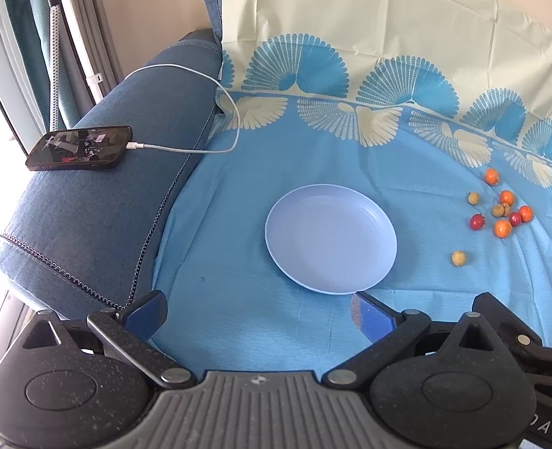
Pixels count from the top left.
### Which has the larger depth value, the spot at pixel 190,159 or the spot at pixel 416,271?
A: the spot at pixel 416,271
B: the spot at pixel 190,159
B

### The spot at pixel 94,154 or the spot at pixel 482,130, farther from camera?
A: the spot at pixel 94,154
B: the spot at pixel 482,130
B

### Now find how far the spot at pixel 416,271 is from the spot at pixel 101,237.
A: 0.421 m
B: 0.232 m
A

